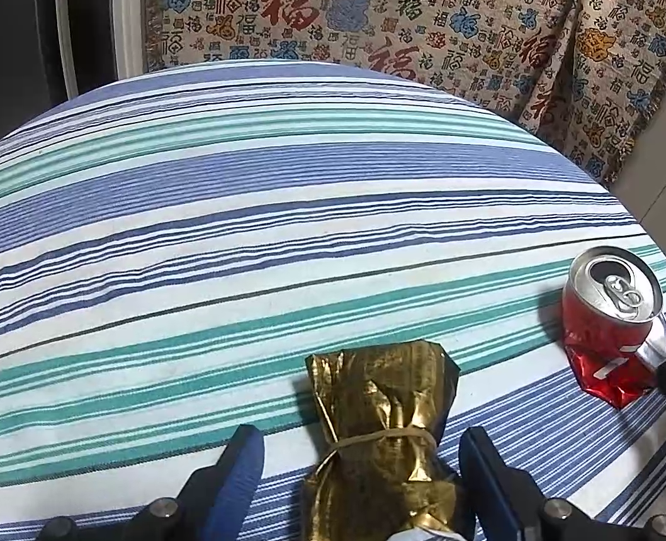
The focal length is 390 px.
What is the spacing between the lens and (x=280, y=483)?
0.380 ft

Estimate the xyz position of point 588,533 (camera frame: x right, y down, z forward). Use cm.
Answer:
(5.2, 5.2, 5.1)

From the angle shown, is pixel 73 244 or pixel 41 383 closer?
pixel 41 383

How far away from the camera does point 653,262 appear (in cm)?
25.6

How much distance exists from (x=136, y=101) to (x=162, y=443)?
32.0 cm

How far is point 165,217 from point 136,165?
6.9 centimetres

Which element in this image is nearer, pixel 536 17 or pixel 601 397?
pixel 601 397

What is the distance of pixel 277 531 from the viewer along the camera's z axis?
0.104 metres

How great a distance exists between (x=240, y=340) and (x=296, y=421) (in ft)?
0.137

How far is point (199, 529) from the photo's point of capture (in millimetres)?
64

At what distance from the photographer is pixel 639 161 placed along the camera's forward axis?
2.156ft

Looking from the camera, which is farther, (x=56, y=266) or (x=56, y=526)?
(x=56, y=266)

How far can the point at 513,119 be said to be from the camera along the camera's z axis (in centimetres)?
96.3

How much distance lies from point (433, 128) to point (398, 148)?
0.235 feet

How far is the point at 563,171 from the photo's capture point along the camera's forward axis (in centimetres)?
33.3

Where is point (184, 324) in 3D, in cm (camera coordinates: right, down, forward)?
(-6.3, 2.1, 15.5)

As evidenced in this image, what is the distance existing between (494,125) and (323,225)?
0.915ft

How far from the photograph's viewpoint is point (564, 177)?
32.2cm

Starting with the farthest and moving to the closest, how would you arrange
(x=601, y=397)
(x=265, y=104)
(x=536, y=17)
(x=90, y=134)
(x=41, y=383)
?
(x=536, y=17), (x=265, y=104), (x=90, y=134), (x=601, y=397), (x=41, y=383)

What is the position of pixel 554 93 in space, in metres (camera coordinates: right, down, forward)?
(0.560, -0.489, 0.815)

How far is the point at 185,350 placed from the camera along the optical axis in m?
0.146

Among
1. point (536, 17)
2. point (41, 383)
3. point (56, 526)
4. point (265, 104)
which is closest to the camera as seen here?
point (56, 526)

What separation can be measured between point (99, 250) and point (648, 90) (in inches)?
38.23
